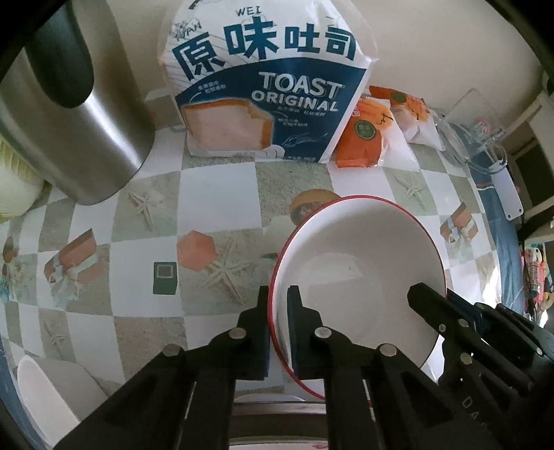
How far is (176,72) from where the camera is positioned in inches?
3.18

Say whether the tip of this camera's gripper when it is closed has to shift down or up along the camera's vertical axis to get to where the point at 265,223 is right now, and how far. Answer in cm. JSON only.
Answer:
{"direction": "up", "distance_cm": 4.6}

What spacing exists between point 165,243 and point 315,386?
0.14m

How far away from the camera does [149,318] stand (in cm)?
13.3

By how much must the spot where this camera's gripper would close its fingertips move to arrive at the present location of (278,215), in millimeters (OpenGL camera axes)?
(2, 52, -37)

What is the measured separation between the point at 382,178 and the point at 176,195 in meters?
0.20

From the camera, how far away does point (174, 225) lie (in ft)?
0.51

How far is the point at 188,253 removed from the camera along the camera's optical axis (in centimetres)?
15.1

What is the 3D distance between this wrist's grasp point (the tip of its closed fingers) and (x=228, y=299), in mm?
39

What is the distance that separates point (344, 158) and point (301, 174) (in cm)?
4.4

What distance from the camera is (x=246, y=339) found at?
7.7 centimetres

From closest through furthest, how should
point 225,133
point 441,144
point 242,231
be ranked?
point 225,133 < point 242,231 < point 441,144

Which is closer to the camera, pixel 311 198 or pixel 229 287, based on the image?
pixel 229 287

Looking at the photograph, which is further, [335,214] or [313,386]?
[335,214]

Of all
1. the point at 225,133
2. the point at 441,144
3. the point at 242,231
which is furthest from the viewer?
the point at 441,144

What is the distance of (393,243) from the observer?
0.433 ft

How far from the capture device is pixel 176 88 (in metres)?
0.09

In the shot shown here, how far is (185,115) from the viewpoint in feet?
0.39

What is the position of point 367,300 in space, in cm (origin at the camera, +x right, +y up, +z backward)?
(7.2, -4.9, -15.0)

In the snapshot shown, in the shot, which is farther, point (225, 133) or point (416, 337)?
point (225, 133)

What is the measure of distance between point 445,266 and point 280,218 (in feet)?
0.61

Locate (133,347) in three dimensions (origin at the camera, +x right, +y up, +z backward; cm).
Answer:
(-11.4, -8.8, -12.4)

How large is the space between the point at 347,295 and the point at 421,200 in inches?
5.66

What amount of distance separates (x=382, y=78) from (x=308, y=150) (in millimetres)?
221

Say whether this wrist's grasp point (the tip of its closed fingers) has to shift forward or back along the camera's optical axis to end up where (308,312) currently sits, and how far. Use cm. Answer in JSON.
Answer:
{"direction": "back", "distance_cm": 3.6}

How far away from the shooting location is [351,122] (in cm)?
16.5

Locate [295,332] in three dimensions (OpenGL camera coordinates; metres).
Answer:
(0.008, -0.039, -0.081)
